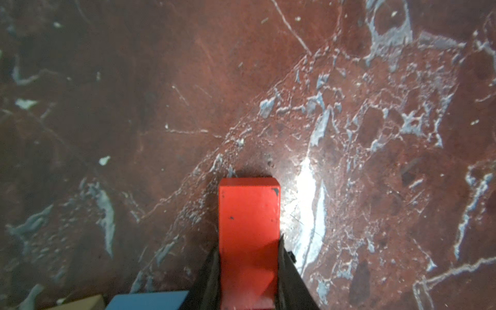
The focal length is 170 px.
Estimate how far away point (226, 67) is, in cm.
8.9
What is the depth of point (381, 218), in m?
0.109
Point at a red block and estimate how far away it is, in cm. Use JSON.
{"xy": [248, 196], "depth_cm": 8.0}
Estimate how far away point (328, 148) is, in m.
0.100
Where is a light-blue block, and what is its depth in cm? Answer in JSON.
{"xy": [166, 300], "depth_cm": 9.2}
